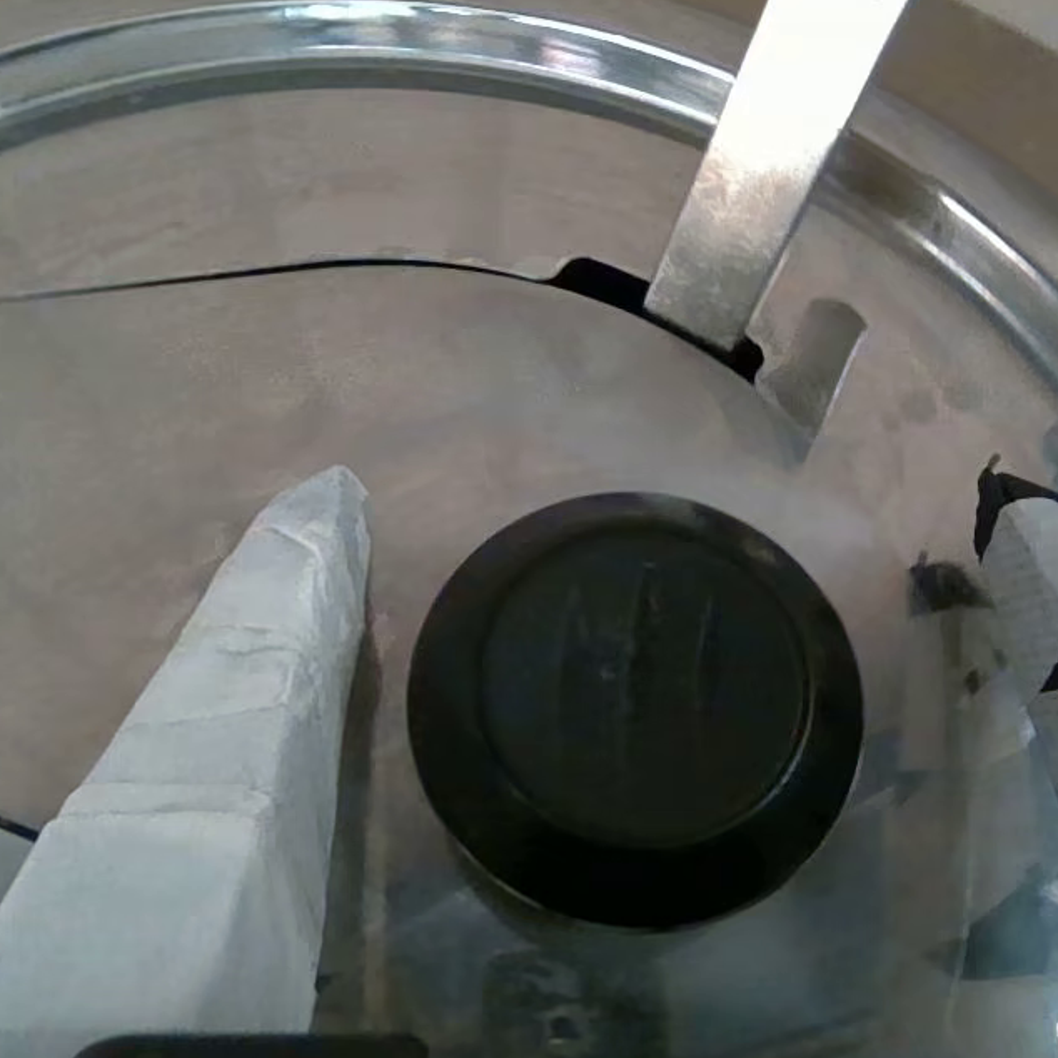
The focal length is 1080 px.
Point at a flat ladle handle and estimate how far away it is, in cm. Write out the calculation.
Location: (781, 137)
Endpoints: (725, 105), (829, 155)
Apparent size = √((829 − 725)² + (155 − 105)²) = 115 px
Physical size ≈ 1.4 cm
Distance from the camera = focal length × physical size / apparent size = 1080 × 1.4 / 115 = 13.1 cm
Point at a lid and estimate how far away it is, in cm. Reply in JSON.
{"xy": [156, 404], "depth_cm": 13.1}
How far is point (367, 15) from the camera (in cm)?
15.7
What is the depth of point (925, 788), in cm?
12.2
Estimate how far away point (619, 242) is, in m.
0.153
